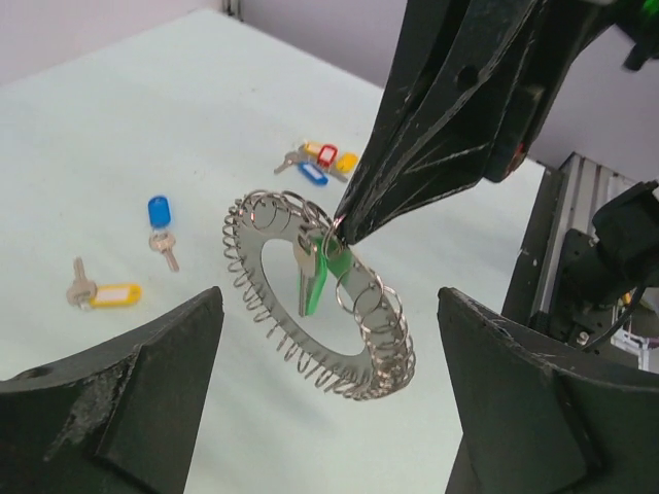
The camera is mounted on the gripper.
If this photo were printed on clear film and viewed from the back, would the yellow-tagged key at 110,295 be on the left or right of the blue-tagged key at 310,170? Answer: Right.
If a robot that mixes up left and right were told to grab the one on the left in this view, which of the blue-tagged key at 310,170 or the yellow-tagged key at 110,295 would it grab? Answer: The blue-tagged key.
